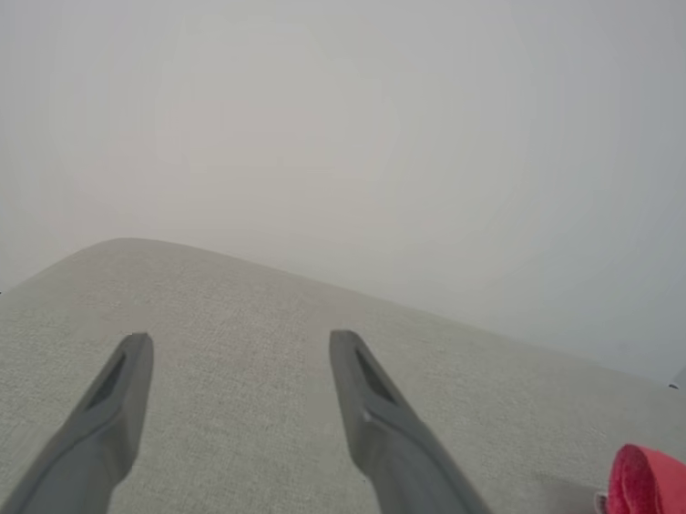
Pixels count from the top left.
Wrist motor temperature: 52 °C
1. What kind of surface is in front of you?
A plain, grey-beige fabric-like surface
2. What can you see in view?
Gripper fingers, a grey-beige surface, a pale wall, part of a red object
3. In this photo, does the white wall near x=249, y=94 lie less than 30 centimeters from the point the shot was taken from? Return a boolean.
false
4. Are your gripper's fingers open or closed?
Open
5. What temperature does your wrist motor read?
52 °C
